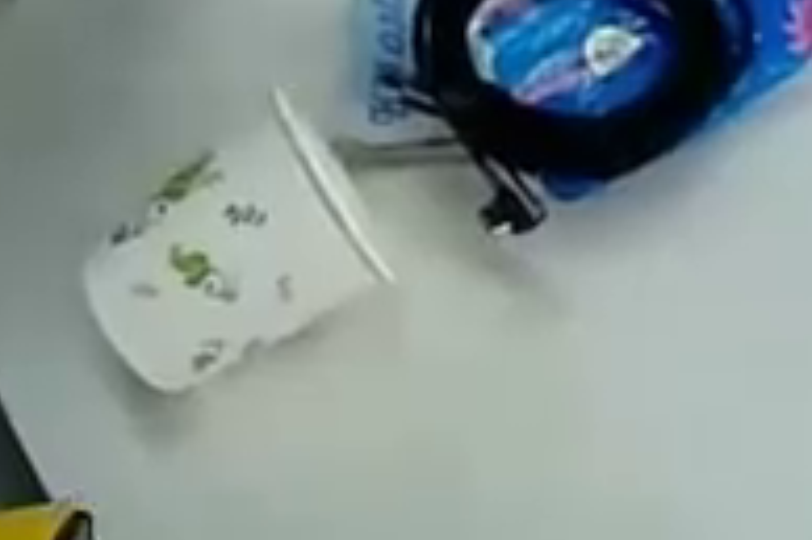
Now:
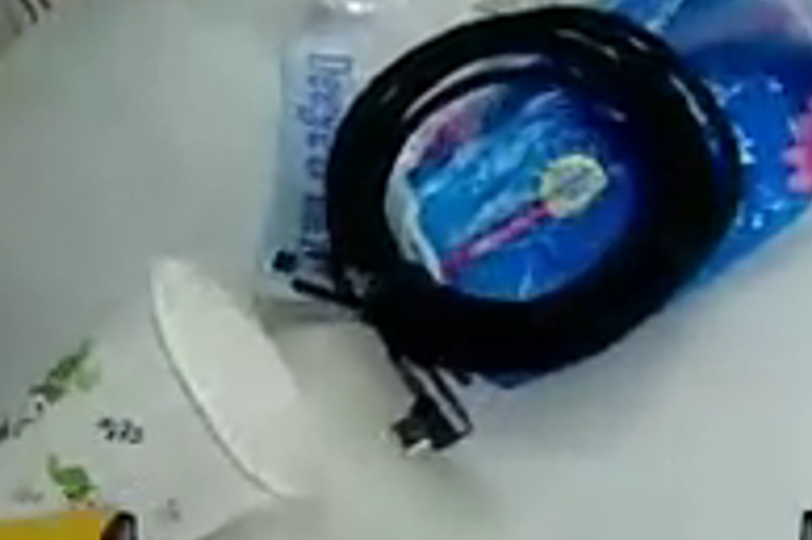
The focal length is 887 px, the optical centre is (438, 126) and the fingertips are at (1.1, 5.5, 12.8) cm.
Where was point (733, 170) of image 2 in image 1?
[744, 37]
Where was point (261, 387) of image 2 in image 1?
[354, 204]
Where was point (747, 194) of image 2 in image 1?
[755, 56]
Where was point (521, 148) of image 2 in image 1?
[569, 18]
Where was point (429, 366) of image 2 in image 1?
[506, 164]
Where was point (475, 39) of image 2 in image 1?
out of view
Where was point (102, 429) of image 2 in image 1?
[227, 215]
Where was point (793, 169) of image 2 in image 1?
[791, 38]
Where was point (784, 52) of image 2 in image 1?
out of view
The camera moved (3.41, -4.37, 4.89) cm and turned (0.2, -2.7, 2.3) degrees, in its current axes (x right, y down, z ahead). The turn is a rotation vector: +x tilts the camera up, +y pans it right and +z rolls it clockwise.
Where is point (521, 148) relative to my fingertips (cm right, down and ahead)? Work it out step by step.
Same point in image 1: (569, 18)
Lens distortion: small
Corrected for the turn = (569, 18) rotated by (-0.2, 2.7, -2.3) degrees = (608, 14)
Parallax in y = 14 − 148 = -134 px
Pixels from centre = 14 − 126 = -112 px
Depth = (focal length × move down − pixels from centre × move ahead) ÷ parallax = (887 × (-4.37) − (-112) × 4.89) ÷ (-134) = (-3876.19 − (-547.68)) ÷ (-134) = -3328.51 ÷ (-134) = 24.8 cm
Right of the camera = (x − centre x) × depth ÷ focal length = (521 − 438) × 24.8 ÷ 887 = 2.3 cm
Down from the camera = (y − centre y) × depth ÷ focal length = (148 − 126) × 24.8 ÷ 887 = 0.6 cm
Offset = (right, down, depth) − fingertips = (2.3, 0.6, 24.8) − (1.1, 5.5, 12.8) = (1.2, -4.9, 12.0) cm
Between the fingers? no
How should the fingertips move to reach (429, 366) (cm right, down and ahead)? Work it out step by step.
Same point in image 1: (506, 164)
Lens distortion: small
Corrected for the turn = (506, 164) rotated by (-0.2, 2.7, -2.3) degrees = (550, 164)
Parallax in y = 164 − 366 = -202 px
Pixels from centre = 164 − 126 = 38 px
Depth = (focal length × move down − pixels from centre × move ahead) ÷ parallax = (887 × (-4.37) − 38 × 4.89) ÷ (-202) = (-3876.19 − 185.82) ÷ (-202) = -4062.01 ÷ (-202) = 20.1 cm
Right of the camera ≈ -0.2 cm
Down from the camera ≈ 5.6 cm
Offset = (right, down, depth) − fingertips = (-0.2, 5.6, 20.1) − (1.1, 5.5, 12.8) = (-1.3, 0.1, 7.3) cm
Between the fingers? no
